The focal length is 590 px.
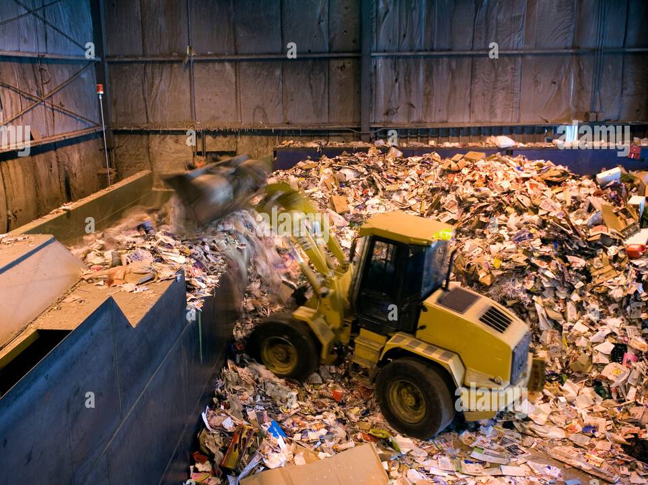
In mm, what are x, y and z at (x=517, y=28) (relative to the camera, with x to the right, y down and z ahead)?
(3917, -4342, 12295)

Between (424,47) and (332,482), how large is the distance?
9621 mm

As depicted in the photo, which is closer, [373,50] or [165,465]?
[165,465]

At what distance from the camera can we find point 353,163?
38.3 feet

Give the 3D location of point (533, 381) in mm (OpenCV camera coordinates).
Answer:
(2300, 1534, 6588)

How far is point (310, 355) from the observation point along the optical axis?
6.69m

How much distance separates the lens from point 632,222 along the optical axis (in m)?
8.79

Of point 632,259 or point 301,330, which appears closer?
point 301,330

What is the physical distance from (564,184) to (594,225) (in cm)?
150

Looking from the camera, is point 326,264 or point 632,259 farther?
point 632,259

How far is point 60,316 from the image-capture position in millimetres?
4054

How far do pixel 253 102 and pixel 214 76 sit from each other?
3.23 feet

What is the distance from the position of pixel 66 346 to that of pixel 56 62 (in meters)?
9.00

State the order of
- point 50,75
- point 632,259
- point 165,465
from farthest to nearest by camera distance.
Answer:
point 50,75, point 632,259, point 165,465

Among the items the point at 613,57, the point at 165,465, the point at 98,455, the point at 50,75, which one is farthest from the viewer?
the point at 613,57

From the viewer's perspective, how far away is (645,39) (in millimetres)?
12233

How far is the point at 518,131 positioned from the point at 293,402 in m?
8.66

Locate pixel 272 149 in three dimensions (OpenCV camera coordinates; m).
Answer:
(-1.12, -2.02, 12.81)

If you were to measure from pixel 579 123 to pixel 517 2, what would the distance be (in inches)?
109

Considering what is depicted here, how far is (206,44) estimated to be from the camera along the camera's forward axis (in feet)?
40.8

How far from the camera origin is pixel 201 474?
5.42 meters

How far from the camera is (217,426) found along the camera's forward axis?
5.96m

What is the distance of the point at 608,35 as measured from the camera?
40.1 feet
